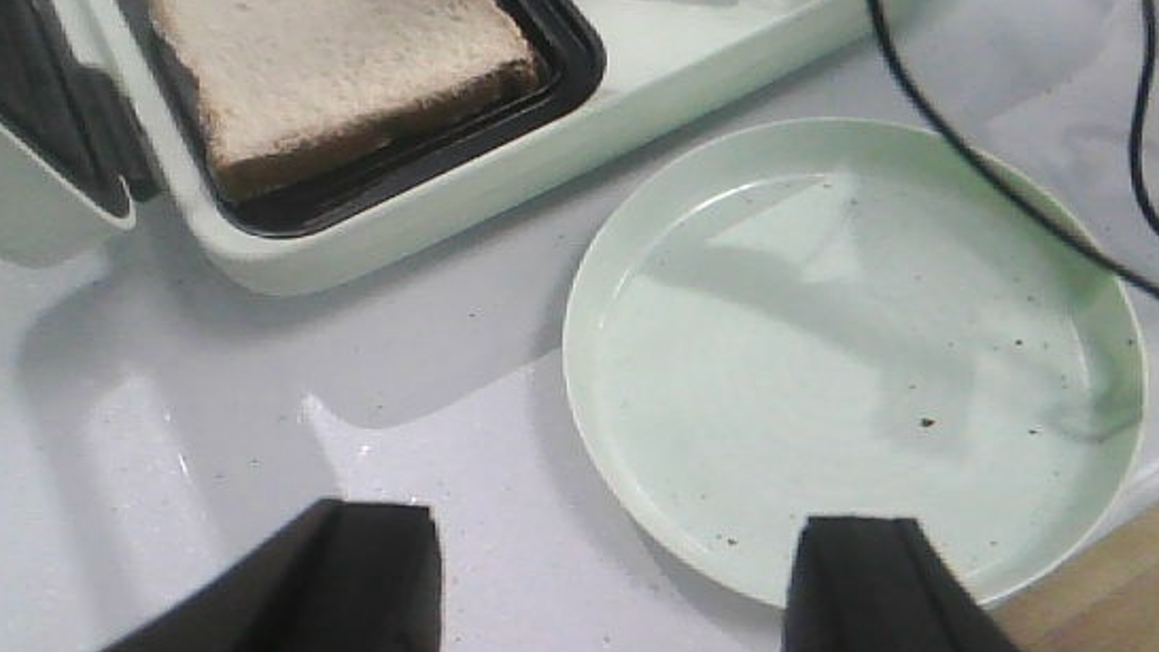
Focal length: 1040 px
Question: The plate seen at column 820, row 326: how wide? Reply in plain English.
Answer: The estimated width of the plate seen at column 820, row 326 is 18.2 centimetres.

